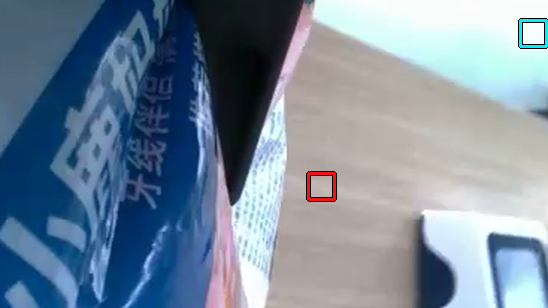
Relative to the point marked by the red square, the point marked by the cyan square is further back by 185.8 cm.
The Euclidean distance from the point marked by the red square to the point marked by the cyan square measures 220.4 cm.
